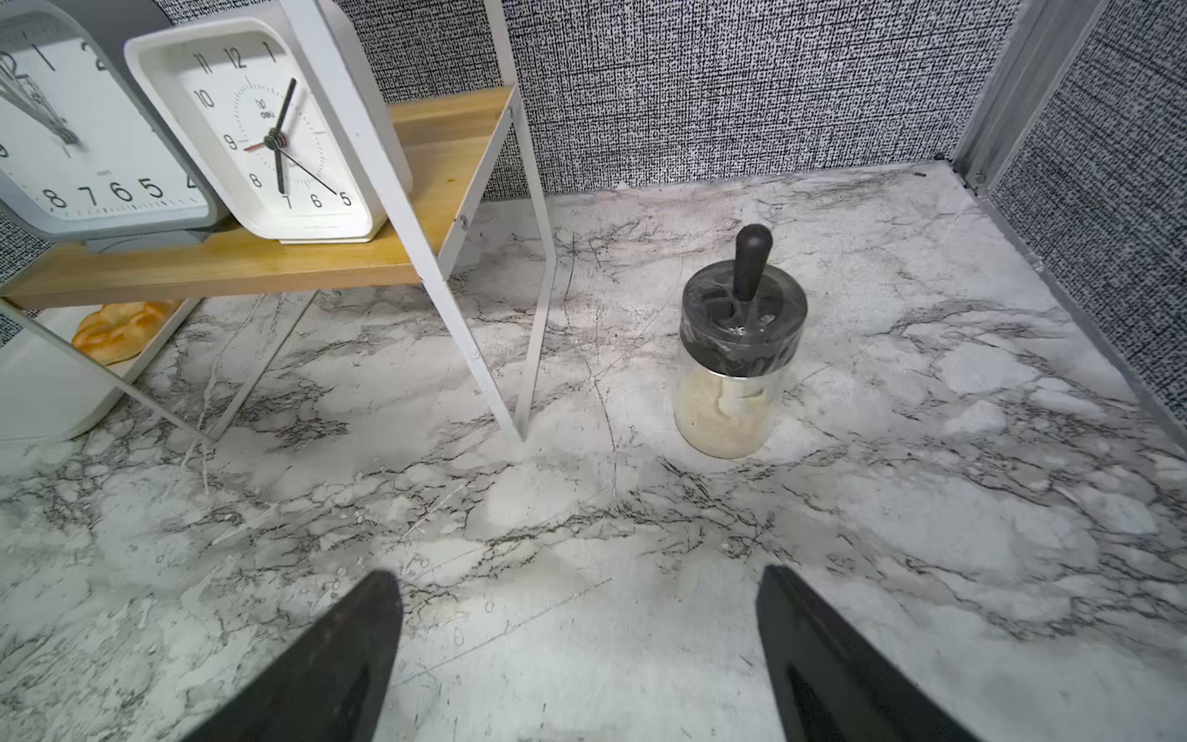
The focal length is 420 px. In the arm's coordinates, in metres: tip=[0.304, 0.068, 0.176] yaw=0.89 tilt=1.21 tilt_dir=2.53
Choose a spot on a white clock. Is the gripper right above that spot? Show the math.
White clock: at (224, 75)
Spot straight below the gripper: (631, 692)
Gap right in the image ~ -0.148 m
Gap up in the image ~ 0.178 m
Image right, in the arm's axes = (cos(yaw), sin(yaw)) = (cos(0.89), sin(0.89)) = (0.629, 0.777)
Image up, in the arm's axes = (-sin(yaw), cos(yaw)) = (-0.777, 0.629)
Move = gap right * image right + gap up * image up = -0.148 * (0.629, 0.777) + 0.178 * (-0.777, 0.629) = (-0.231, -0.003) m
Goal = tip + move = (0.304, 0.068) + (-0.231, -0.003) = (0.073, 0.065) m
Distance to move = sqrt((-0.231)**2 + (-0.003)**2) = 0.231 m
Lined up (within 0.02 m)? 0.231 >= 0.02, so no
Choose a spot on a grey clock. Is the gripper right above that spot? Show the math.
Grey clock: at (101, 174)
Spot straight below the gripper: (631, 692)
Gap right in the image ~ -0.266 m
Gap up in the image ~ 0.195 m
Image right, in the arm's axes = (cos(yaw), sin(yaw)) = (cos(0.89), sin(0.89)) = (0.629, 0.777)
Image up, in the arm's axes = (-sin(yaw), cos(yaw)) = (-0.777, 0.629)
Move = gap right * image right + gap up * image up = -0.266 * (0.629, 0.777) + 0.195 * (-0.777, 0.629) = (-0.319, -0.084) m
Goal = tip + move = (0.304, 0.068) + (-0.319, -0.084) = (-0.015, -0.016) m
Distance to move = sqrt((-0.319)**2 + (-0.084)**2) = 0.330 m
Lined up (within 0.02 m)? 0.330 >= 0.02, so no
